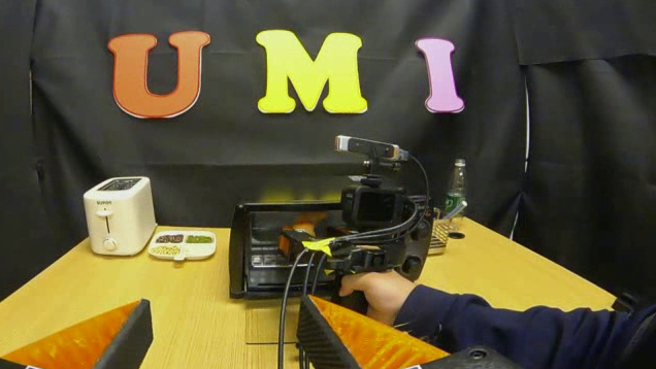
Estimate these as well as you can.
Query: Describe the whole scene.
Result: A light wooden table stands before black curtains with large red, yellow and purple letters on them. On the table are a white toaster, a divided dish of small foods, a black appliance and a clear bottle. An arm in a dark sleeve reaches in from the right, holding a device with a camera and cables.
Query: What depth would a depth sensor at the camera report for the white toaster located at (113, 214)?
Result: 0.570m
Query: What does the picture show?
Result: A person's hand holds a camera-equipped gripper in front of a black appliance on a wooden table.
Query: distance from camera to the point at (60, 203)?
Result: 0.775m
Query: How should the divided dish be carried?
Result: Keep it level to avoid spills.
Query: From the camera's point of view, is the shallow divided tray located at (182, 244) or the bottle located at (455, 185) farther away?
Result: the bottle
